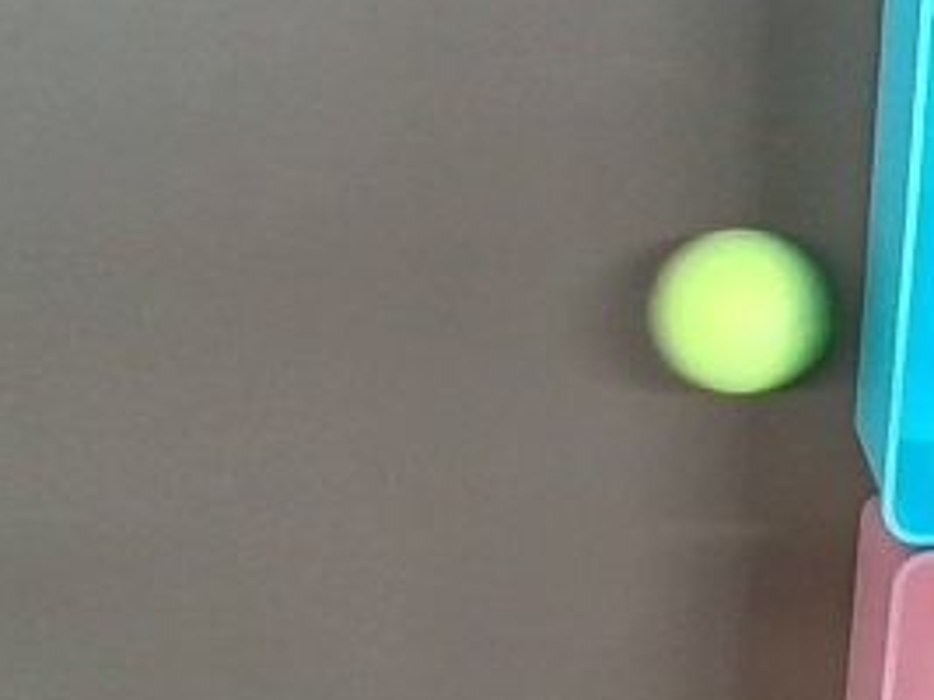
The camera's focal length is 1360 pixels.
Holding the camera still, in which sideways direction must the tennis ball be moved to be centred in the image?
Left
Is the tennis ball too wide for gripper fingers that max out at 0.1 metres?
Nope
